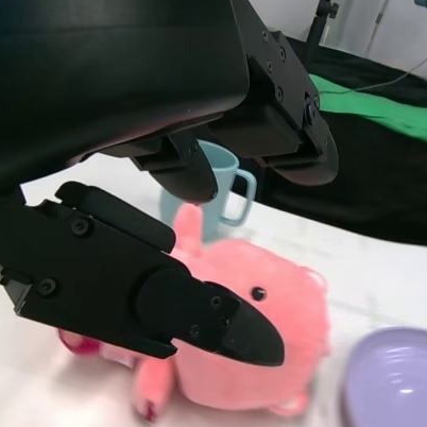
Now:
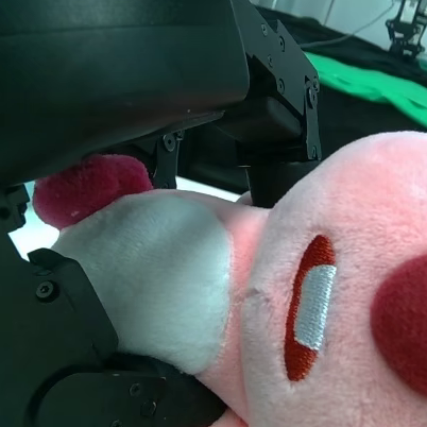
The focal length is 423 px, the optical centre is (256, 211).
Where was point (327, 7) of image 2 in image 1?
[370, 38]
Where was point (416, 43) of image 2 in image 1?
out of view
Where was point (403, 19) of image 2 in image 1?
out of view
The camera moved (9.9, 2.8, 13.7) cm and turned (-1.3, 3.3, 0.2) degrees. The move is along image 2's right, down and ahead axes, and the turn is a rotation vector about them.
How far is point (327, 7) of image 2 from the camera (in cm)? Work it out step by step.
Match in image 1: (370, 38)
Lens distortion: small
Without the rotation = (370, 38) rotated by (1.3, -3.3, -0.2) degrees = (345, 29)
Shift in y = 29 − 7 = 22 px
Pixels from centre = 29 − 211 = -182 px
Depth = (focal length × move down − pixels from centre × move ahead) ÷ shift = (423 × 2.8 − (-182) × 13.7) ÷ 22 = (1184.4 − (-2493.4)) ÷ 22 = 3677.8 ÷ 22 = 167.2 cm
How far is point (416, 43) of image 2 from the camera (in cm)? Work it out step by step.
Match in image 1: out of view, so can't triangulate
Depth by eye ≈ 114.2 cm
